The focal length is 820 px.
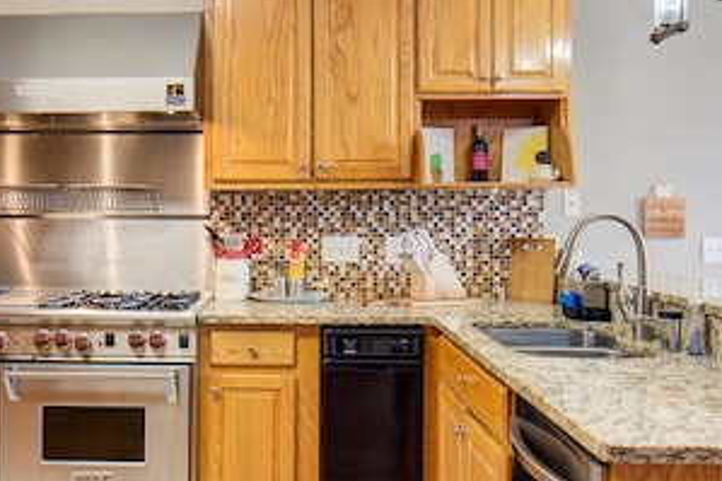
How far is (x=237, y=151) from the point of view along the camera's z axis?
3.31 metres

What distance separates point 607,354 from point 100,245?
2147mm

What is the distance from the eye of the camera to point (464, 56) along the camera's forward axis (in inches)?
133

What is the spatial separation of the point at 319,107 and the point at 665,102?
1576 millimetres

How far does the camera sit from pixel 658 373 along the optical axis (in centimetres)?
214

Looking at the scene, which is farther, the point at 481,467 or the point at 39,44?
the point at 39,44

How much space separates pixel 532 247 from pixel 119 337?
175 cm

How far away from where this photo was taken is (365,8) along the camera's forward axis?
332 centimetres

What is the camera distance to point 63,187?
352 centimetres

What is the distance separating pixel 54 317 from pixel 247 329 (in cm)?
72

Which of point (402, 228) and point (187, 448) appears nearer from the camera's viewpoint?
point (187, 448)

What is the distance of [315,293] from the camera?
11.5 ft

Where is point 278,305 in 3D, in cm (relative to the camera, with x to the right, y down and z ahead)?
(-34, 26, 328)

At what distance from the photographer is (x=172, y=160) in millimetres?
3533

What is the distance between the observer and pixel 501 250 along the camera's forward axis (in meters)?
3.69

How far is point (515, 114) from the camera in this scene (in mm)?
3641

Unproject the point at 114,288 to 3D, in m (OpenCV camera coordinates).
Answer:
(-1.10, 0.21, 3.57)

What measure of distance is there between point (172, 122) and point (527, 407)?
6.72 feet

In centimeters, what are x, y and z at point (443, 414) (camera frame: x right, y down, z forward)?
(27, 59, 287)

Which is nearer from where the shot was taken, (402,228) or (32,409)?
(32,409)

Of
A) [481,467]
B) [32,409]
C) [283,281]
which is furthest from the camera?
[283,281]

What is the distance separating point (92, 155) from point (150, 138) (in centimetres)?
27

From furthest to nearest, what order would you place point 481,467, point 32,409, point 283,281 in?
1. point 283,281
2. point 32,409
3. point 481,467
